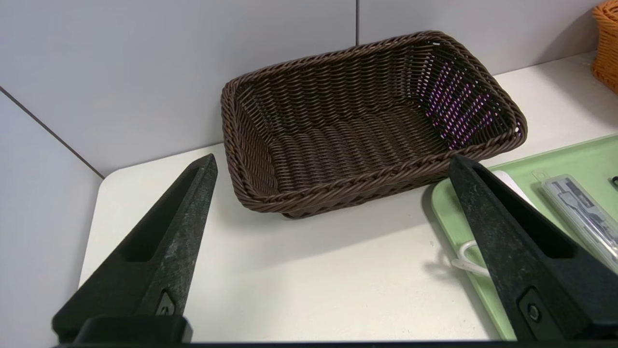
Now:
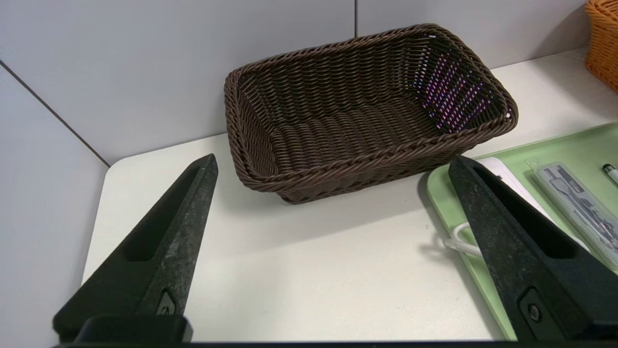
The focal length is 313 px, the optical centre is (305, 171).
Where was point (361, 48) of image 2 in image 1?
[362, 56]
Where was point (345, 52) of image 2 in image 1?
[346, 61]
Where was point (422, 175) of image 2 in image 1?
[426, 187]
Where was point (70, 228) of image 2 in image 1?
[62, 246]
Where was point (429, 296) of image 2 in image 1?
[435, 317]
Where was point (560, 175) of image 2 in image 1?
[568, 189]
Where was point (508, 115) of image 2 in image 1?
[516, 129]
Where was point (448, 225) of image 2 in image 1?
[454, 242]
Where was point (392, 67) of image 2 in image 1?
[395, 75]
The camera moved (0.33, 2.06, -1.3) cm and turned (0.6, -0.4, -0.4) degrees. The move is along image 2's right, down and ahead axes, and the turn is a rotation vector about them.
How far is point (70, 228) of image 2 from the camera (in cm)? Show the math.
Same point in image 1: (62, 246)
Lens distortion: small
Corrected for the turn = (62, 246) rotated by (-0.6, 0.4, 0.4) degrees = (64, 247)
Shift in y = 247 - 228 = 19 px
Pixels from centre = 247 - 171 = 76 px
Depth = (focal length * move down - pixels from centre * move ahead) / shift = (313 * 2.06 - 76 * (-1.3)) / 19 = (644.78 - (-98.8)) / 19 = 743.58 / 19 = 39.1 cm
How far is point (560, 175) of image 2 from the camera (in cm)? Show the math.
Same point in image 1: (568, 189)
Lens distortion: small
Corrected for the turn = (568, 189) rotated by (-0.6, 0.4, 0.4) degrees = (572, 194)
Shift in y = 194 - 175 = 19 px
Pixels from centre = 194 - 171 = 23 px
Depth = (focal length * move down - pixels from centre * move ahead) / shift = (313 * 2.06 - 23 * (-1.3)) / 19 = (644.78 - (-29.9)) / 19 = 674.68 / 19 = 35.5 cm
